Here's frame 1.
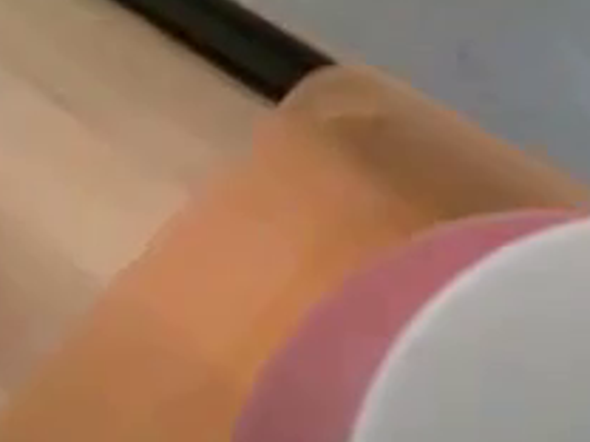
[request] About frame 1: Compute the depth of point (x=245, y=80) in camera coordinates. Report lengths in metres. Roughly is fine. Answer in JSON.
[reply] {"answer_m": 0.38}
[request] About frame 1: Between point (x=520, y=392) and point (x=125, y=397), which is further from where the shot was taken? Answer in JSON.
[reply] {"answer": "point (x=125, y=397)"}
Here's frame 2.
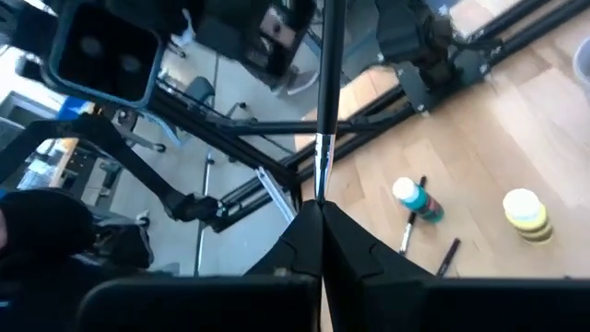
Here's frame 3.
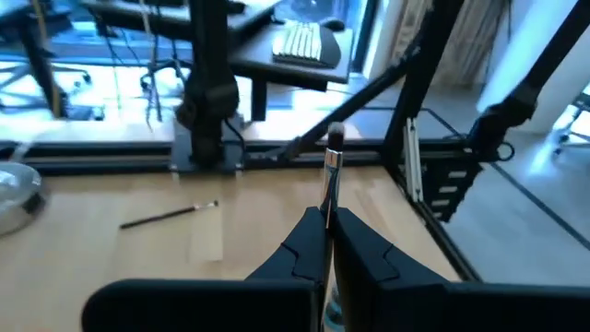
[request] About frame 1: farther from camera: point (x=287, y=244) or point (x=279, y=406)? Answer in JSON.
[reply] {"answer": "point (x=287, y=244)"}
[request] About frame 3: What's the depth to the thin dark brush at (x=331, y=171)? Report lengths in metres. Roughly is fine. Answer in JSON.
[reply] {"answer_m": 0.10}
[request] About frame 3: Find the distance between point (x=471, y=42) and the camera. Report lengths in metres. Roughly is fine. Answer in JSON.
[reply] {"answer_m": 3.27}
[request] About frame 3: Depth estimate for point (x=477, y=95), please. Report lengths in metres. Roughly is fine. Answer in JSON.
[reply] {"answer_m": 3.48}
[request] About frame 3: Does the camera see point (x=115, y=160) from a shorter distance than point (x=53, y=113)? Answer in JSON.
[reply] {"answer": true}
